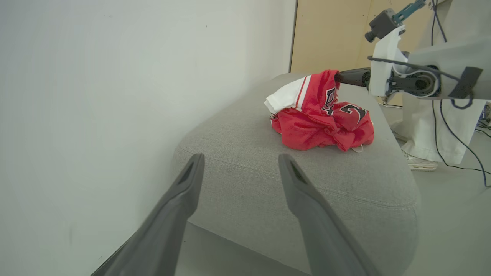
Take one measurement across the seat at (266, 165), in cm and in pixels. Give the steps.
Actual span ≈ 49.3 cm
Opposite edges: (177, 146), (418, 198)
Apparent span = √((418 - 177)² + (198 - 146)²) = 247 px
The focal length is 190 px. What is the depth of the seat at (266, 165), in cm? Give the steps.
Distance from the camera = focal length × actual span / apparent span = 190 × 49.3 / 247 = 37.9 cm
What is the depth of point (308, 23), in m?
1.624
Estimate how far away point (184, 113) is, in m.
0.635
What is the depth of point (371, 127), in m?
0.359
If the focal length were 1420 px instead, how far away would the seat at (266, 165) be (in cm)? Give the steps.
Distance from the camera = focal length × actual span / apparent span = 1420 × 49.3 / 247 = 283.4 cm
